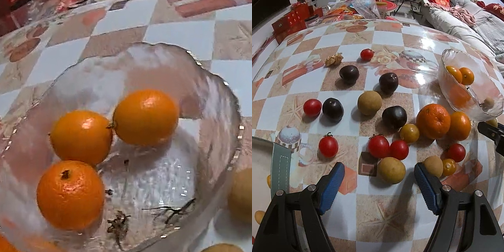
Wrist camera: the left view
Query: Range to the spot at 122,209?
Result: 145 millimetres
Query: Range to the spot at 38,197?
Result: 135 millimetres
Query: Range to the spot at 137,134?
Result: 146 millimetres
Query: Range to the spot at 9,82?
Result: 309 millimetres
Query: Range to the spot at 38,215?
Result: 139 millimetres
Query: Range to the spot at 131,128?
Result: 146 millimetres
